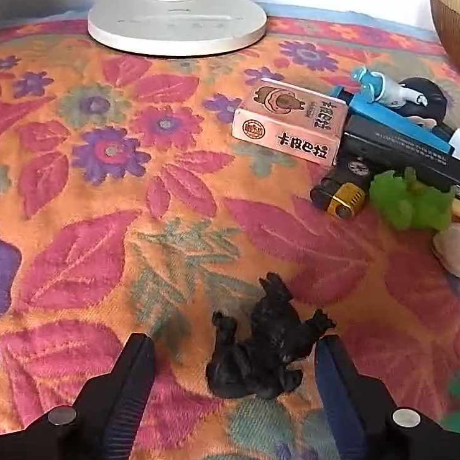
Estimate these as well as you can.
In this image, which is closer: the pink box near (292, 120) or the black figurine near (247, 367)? The black figurine.
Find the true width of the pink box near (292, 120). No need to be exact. Approx. 0.05 metres.
